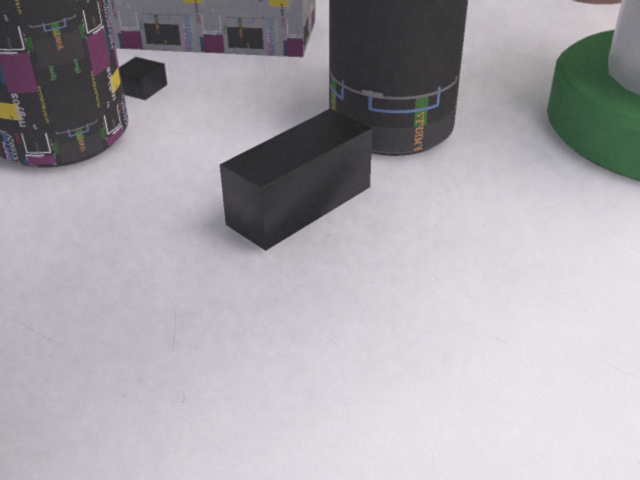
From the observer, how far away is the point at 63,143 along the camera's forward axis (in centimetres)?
42.9

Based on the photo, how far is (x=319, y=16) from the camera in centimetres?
60.6

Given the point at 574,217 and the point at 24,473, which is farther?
the point at 574,217

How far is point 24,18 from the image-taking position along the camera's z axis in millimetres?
385

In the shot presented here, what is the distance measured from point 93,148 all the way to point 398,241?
180 millimetres

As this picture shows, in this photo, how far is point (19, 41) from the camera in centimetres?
39.1

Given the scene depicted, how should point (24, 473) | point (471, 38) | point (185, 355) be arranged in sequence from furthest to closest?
point (471, 38), point (185, 355), point (24, 473)

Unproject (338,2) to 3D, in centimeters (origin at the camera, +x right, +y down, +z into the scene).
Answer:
(1.0, -12.2, 40.9)

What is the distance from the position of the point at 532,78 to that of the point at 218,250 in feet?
0.851

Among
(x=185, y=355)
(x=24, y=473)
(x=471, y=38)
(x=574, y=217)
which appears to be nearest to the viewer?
(x=24, y=473)

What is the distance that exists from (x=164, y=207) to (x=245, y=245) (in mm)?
55

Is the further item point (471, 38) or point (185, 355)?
point (471, 38)

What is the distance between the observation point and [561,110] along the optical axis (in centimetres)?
45.0

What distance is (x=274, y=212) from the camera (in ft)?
1.227

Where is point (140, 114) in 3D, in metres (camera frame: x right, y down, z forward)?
(-0.110, -0.077, 0.489)

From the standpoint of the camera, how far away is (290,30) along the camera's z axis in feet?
1.766

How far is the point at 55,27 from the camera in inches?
15.49

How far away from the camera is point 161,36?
21.78 inches

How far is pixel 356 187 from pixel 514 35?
236mm

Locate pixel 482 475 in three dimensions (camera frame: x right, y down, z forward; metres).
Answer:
(0.058, 0.084, 0.282)

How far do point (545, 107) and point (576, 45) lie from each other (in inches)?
1.59

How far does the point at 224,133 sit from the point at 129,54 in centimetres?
13.3
